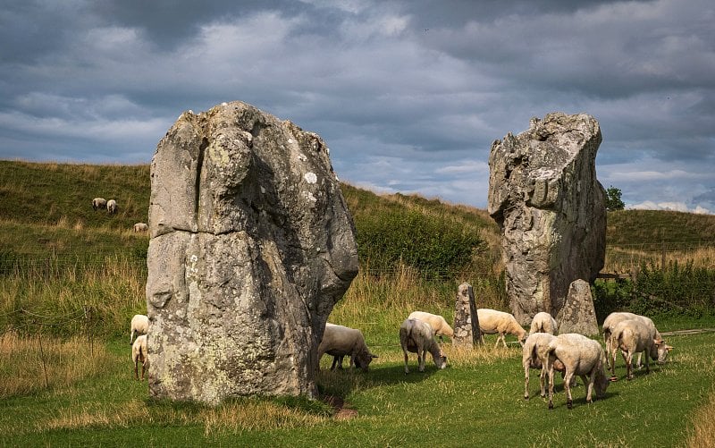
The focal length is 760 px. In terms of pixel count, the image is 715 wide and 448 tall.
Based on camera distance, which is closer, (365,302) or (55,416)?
(55,416)

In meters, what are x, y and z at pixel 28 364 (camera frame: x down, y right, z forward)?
(3.49, -8.19, 18.84)

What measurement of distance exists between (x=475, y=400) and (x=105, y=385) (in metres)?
8.19

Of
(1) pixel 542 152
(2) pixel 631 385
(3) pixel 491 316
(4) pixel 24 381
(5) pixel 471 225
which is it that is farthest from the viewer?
(5) pixel 471 225

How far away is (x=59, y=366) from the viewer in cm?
1906

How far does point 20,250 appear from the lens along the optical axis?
39.4 metres

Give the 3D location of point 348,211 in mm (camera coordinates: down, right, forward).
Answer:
(-270, -202, 16328)

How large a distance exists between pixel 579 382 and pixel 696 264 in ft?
73.3

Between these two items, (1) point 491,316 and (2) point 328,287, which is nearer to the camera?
(2) point 328,287

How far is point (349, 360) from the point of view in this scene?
864 inches

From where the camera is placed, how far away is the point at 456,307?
21891 millimetres

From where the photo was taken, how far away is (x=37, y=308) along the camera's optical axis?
26141 millimetres

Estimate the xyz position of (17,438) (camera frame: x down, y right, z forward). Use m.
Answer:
(3.36, -5.32, 11.85)

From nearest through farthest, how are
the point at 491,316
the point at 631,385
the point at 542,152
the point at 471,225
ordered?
the point at 631,385 < the point at 491,316 < the point at 542,152 < the point at 471,225

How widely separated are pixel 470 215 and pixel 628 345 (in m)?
50.4

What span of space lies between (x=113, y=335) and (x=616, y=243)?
41476 millimetres

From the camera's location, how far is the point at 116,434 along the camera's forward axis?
12.0m

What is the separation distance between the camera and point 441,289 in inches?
1265

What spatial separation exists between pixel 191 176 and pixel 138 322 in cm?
925

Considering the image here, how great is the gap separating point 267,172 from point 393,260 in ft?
67.2

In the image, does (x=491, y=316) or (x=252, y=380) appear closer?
(x=252, y=380)

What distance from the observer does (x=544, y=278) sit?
1070 inches

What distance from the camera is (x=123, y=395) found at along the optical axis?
15.6 m
